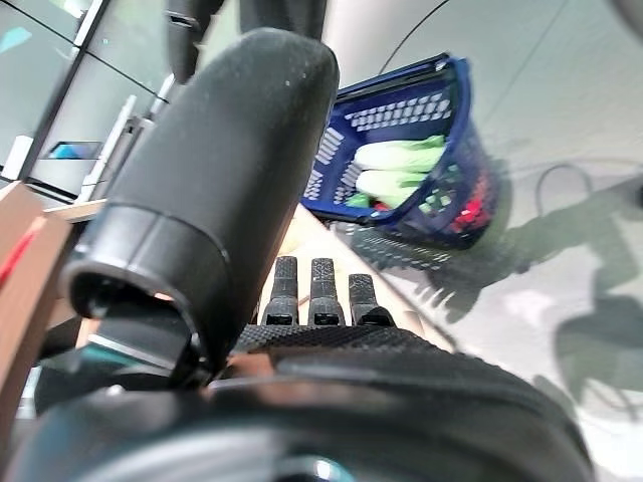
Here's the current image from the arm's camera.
The surface at (549, 386) is how far from the camera in m? It's roughly 0.515 metres from the lens.
